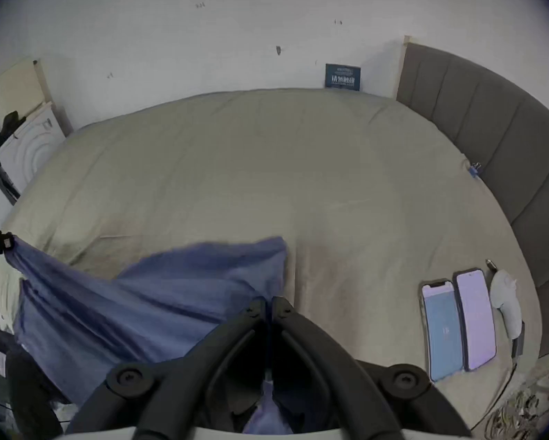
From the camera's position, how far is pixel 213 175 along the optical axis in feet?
1.206

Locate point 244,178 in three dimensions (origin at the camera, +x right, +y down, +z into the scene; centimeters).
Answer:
(-5.6, -7.7, 35.8)

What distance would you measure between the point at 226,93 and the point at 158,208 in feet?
2.301

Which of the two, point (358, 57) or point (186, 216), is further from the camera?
point (358, 57)

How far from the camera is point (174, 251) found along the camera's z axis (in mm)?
263

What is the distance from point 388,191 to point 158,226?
16.11 inches

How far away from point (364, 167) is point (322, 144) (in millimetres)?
113

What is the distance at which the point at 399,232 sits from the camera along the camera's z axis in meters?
0.271

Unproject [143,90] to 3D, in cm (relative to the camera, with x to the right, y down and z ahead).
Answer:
(-72.2, -70.3, 76.3)

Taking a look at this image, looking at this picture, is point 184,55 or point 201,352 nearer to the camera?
point 201,352

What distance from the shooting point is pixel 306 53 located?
2.210ft

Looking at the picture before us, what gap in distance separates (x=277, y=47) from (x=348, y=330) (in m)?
1.012

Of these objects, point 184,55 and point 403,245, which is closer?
point 403,245

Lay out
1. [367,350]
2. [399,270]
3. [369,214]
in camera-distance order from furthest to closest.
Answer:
[369,214], [399,270], [367,350]

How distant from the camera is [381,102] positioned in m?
0.623

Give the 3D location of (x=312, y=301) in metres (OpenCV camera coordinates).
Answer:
(0.046, 0.099, 0.225)

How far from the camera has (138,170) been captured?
0.402 meters

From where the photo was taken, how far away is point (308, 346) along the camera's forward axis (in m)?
0.064

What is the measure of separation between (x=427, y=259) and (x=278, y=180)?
286 millimetres

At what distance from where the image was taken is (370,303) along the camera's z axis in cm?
21.7

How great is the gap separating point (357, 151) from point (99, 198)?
618 millimetres

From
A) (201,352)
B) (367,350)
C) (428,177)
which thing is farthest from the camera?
(428,177)

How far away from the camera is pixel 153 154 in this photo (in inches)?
17.41
